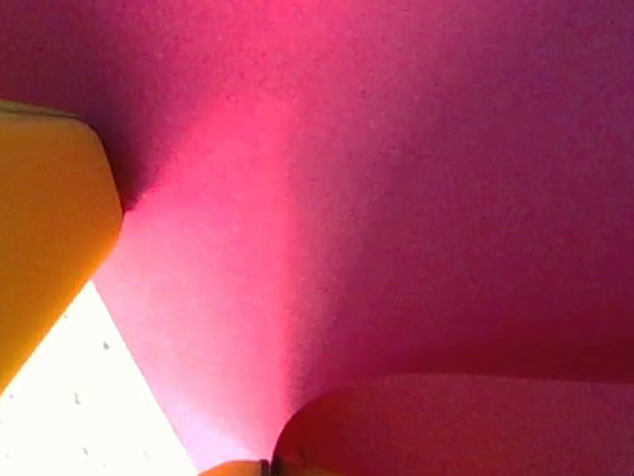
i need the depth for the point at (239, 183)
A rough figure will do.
8 centimeters
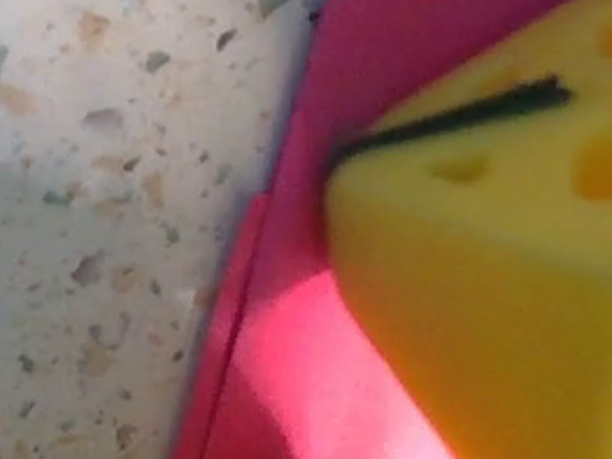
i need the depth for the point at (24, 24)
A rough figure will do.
6 centimeters
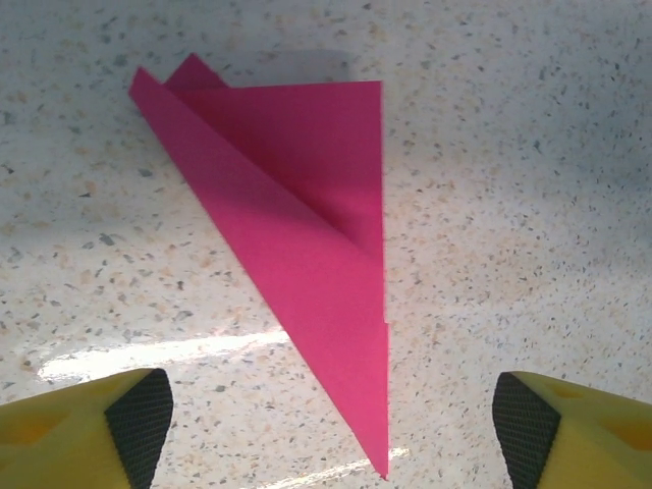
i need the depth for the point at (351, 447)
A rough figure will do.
20 centimeters
